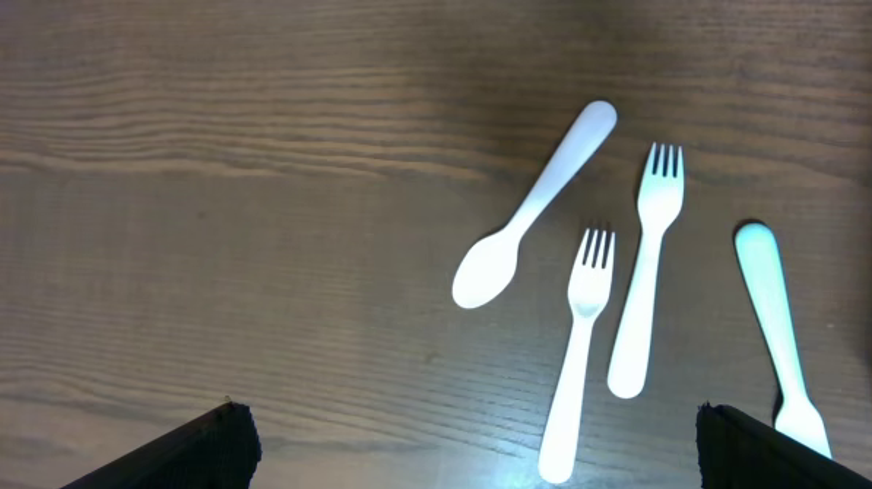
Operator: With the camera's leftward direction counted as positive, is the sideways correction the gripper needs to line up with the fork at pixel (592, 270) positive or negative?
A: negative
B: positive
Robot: A
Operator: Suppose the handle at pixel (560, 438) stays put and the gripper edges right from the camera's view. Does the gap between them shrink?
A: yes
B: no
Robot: A
